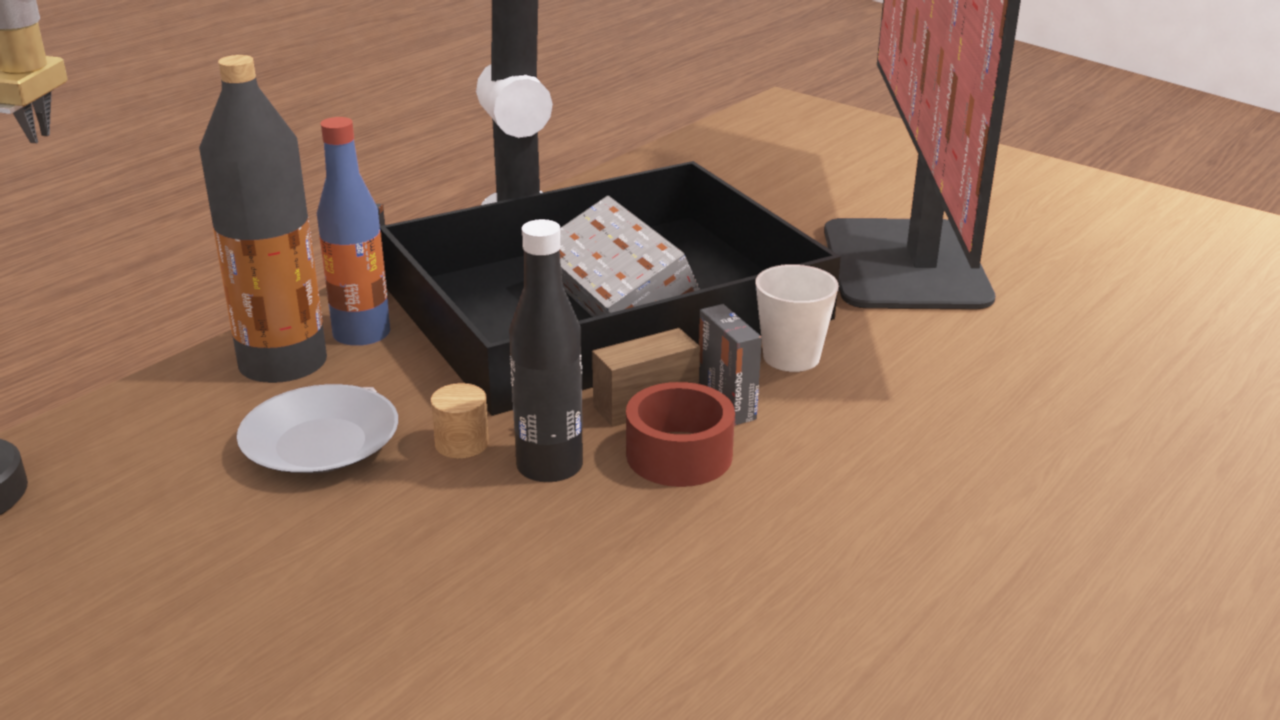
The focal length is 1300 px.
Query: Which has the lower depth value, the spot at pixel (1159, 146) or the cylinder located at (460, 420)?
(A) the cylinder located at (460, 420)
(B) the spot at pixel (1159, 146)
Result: A
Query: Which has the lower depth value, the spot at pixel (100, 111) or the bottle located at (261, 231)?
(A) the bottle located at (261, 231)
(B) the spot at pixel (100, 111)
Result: A
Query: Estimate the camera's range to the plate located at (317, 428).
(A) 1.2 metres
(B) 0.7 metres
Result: A
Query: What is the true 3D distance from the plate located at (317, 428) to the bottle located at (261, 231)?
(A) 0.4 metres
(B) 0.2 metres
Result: B
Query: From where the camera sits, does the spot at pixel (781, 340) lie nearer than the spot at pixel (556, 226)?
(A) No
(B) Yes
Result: A
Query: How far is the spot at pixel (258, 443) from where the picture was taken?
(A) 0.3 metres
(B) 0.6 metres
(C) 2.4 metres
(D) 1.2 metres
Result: D
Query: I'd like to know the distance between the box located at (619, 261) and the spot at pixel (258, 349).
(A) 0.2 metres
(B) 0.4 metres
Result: B
